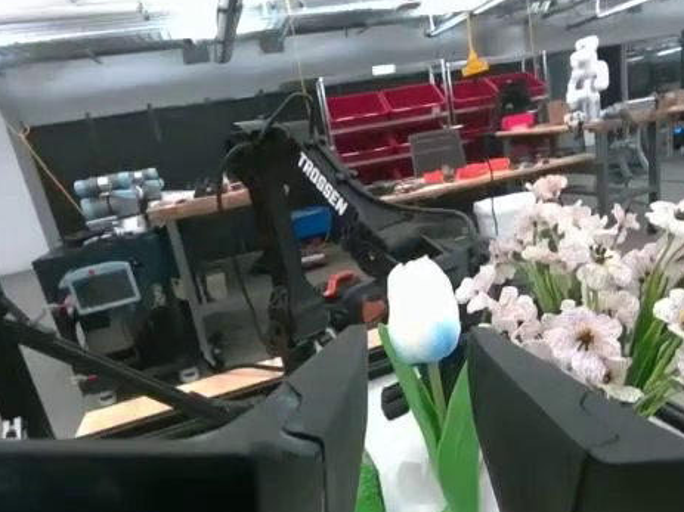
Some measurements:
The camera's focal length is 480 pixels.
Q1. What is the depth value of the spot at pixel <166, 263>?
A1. 2.65 metres

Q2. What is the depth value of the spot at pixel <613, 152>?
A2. 3.68 metres

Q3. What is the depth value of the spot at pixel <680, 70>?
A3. 4.72 metres

